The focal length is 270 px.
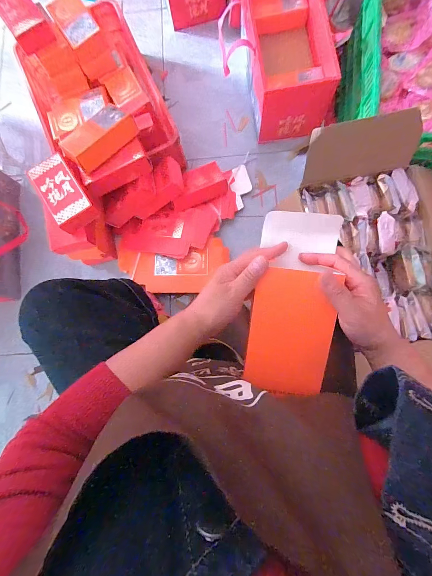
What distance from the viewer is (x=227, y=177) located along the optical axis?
0.859 m

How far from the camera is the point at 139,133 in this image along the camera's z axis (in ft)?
2.216

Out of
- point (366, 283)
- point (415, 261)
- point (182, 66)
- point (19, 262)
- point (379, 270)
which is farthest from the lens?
point (182, 66)

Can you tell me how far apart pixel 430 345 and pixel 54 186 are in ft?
3.050

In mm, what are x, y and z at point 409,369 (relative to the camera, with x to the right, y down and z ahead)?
(204, 87, 288)

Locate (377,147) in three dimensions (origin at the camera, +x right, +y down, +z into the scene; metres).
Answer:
(0.364, -0.318, 0.616)

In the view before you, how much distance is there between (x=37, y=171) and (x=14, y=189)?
0.311 m

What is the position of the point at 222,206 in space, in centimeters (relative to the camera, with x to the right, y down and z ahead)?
(1.9, -24.7, 83.0)

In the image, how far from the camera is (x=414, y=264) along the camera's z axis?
0.640 metres

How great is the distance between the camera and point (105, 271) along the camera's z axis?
921 millimetres

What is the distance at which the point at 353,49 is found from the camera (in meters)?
0.798

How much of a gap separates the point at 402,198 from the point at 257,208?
1.252 feet

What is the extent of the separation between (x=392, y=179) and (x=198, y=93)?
702 millimetres

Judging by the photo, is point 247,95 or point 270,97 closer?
point 270,97

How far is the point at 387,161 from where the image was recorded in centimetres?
63.7

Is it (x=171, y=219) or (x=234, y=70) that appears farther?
(x=234, y=70)

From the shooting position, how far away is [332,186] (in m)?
0.661

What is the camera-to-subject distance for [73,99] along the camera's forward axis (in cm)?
84.6

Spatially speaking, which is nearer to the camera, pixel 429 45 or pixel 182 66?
pixel 429 45

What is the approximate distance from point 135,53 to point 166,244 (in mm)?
574

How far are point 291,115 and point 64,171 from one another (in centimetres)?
64.3

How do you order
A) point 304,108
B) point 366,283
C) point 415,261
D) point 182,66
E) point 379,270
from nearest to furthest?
point 366,283 → point 415,261 → point 379,270 → point 304,108 → point 182,66

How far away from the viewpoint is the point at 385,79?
2.330 ft
